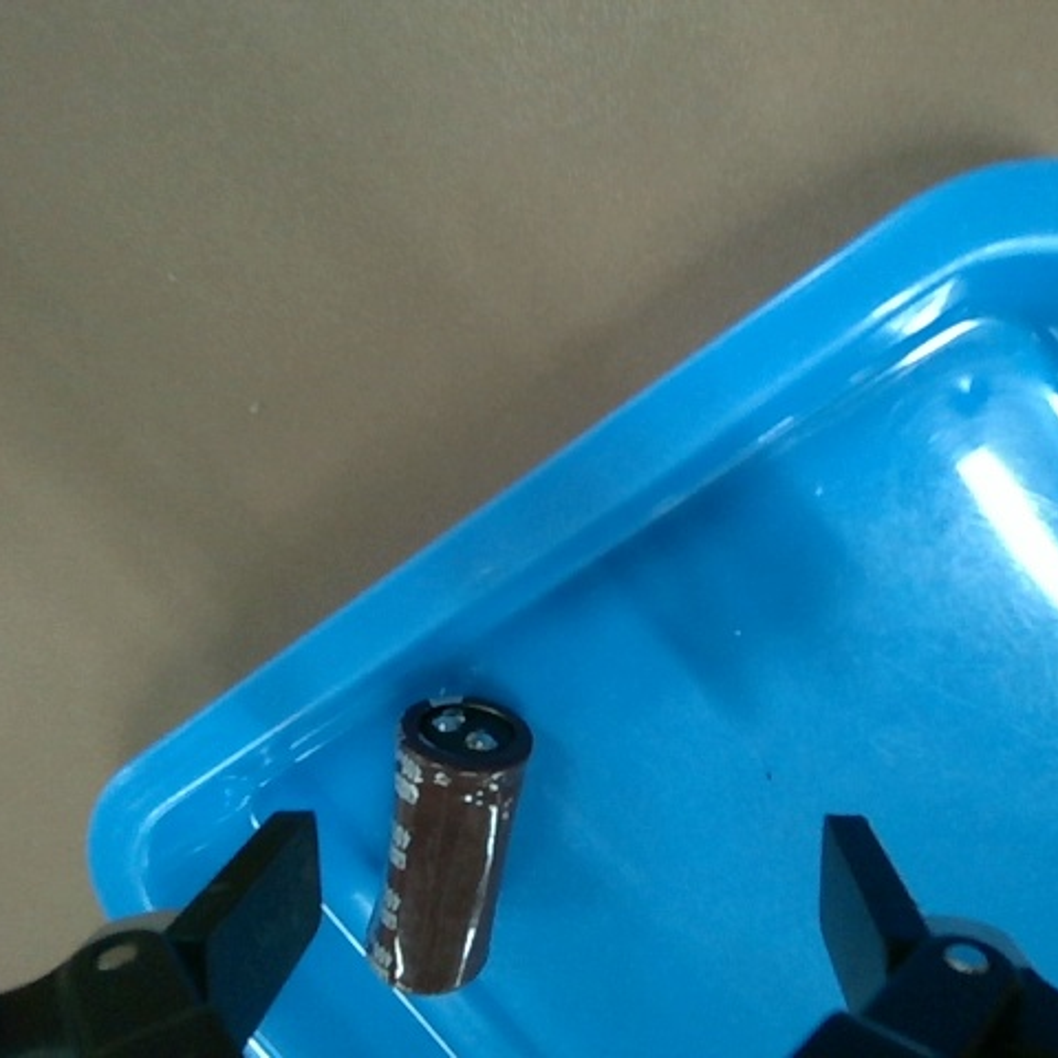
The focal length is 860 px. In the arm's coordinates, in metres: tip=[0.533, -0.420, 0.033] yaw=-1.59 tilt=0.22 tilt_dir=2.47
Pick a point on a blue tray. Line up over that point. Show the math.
Blue tray: at (948, 560)
Where the gripper would land: (600, 765)
Offset right in the image: about 0.073 m
Offset up in the image: about 0.052 m
Image right, in the arm's axes = (cos(yaw), sin(yaw)) = (cos(-1.59), sin(-1.59)) = (-0.019, -1.000)
Image up, in the arm's axes = (-sin(yaw), cos(yaw)) = (1.000, -0.019)
Move = offset right * image right + offset up * image up = 0.073 * (-0.019, -1.000) + 0.052 * (1.000, -0.019) = (0.051, -0.074) m
Target = tip + move = (0.533, -0.420) + (0.051, -0.074) = (0.584, -0.494) m
Distance to move = sqrt(0.051^2 + (-0.074)^2) = 0.090 m
Lined up already (within 0.02 m)? 0.090 >= 0.02, so no
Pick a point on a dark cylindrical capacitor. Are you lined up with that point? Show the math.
Dark cylindrical capacitor: at (463, 748)
Where the gripper would land: (600, 765)
Offset right in the image: about -0.026 m
Offset up in the image: about 0.012 m
Image right, in the arm's axes = (cos(yaw), sin(yaw)) = (cos(-1.59), sin(-1.59)) = (-0.019, -1.000)
Image up, in the arm's axes = (-sin(yaw), cos(yaw)) = (1.000, -0.019)
Move = offset right * image right + offset up * image up = -0.026 * (-0.019, -1.000) + 0.012 * (1.000, -0.019) = (0.012, 0.026) m
Target = tip + move = (0.533, -0.420) + (0.012, 0.026) = (0.545, -0.394) m
Distance to move = sqrt(0.012^2 + 0.026^2) = 0.029 m
Lined up (within 0.02 m)? 0.029 >= 0.02, so no
